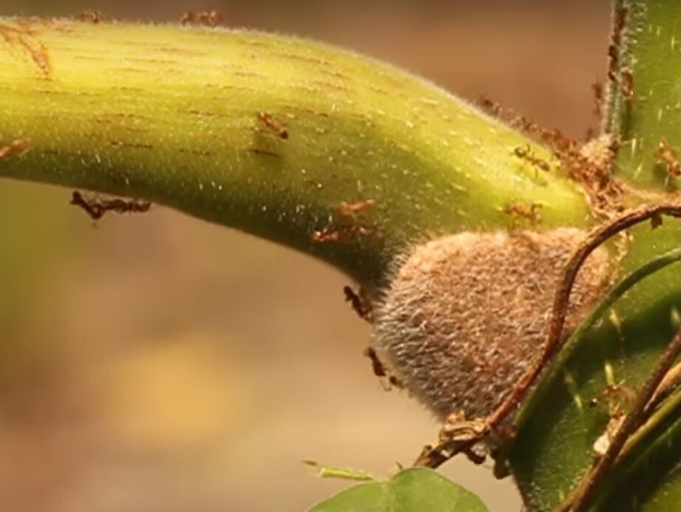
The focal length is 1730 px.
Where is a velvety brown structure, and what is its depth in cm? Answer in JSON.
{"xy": [478, 312], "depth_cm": 13.8}
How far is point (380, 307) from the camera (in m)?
0.145
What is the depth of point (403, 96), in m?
0.142
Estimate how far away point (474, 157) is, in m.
0.141
